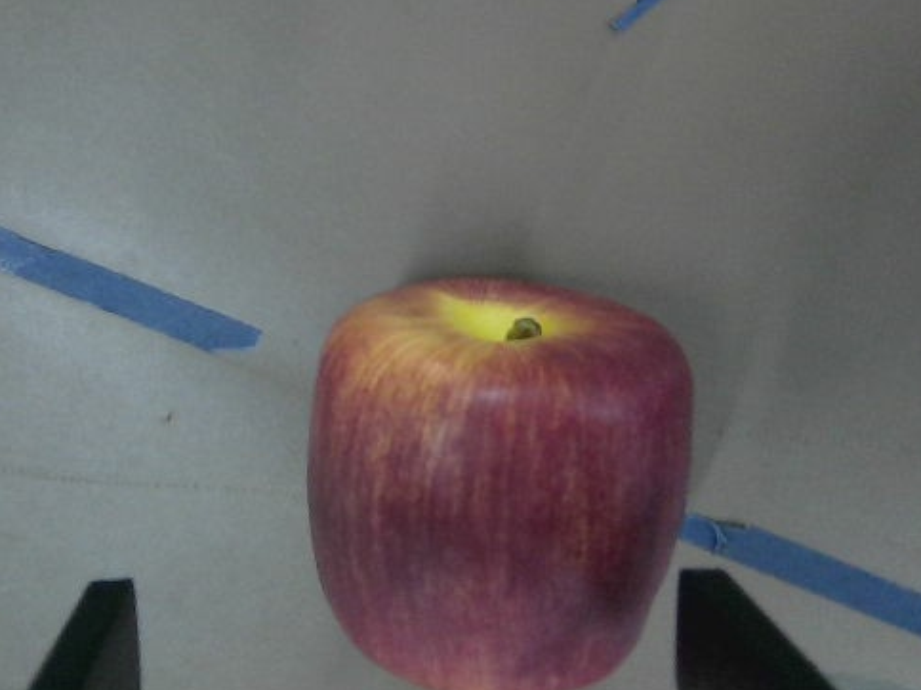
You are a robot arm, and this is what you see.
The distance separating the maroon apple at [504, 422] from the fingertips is 4.2 cm.
